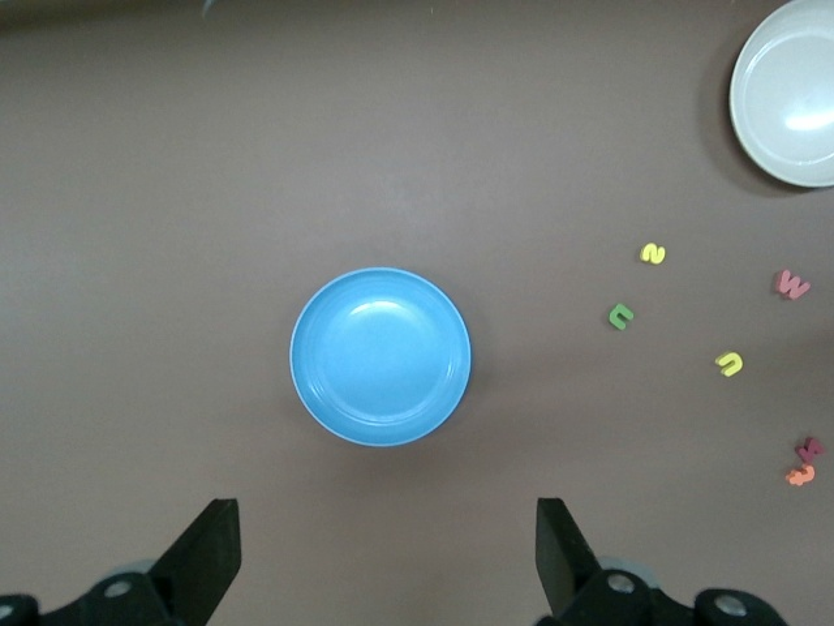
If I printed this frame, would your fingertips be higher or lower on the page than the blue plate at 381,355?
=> lower
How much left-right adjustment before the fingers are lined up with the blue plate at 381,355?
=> left by 35 mm
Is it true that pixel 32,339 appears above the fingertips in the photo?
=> yes
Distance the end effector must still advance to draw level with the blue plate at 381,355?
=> 405 mm
